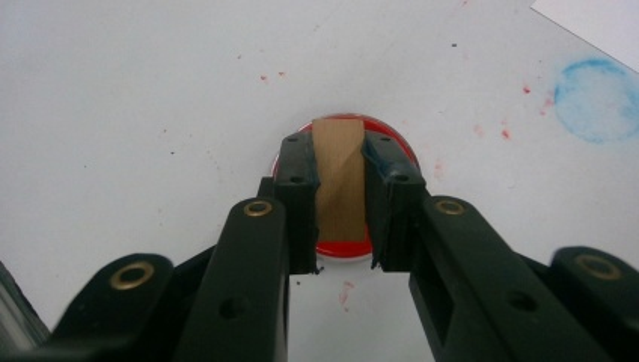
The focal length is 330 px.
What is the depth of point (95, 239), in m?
0.196
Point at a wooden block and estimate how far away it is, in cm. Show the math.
Position in the image: (338, 133)
Edges: (338, 119), (338, 240)
Apparent size = 240 − 119 = 121 px
True size ≈ 3.8 cm
Depth = focal length × true size / apparent size = 330 × 3.8 / 121 = 10.4 cm
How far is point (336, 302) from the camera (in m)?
0.171
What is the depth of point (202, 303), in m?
0.053
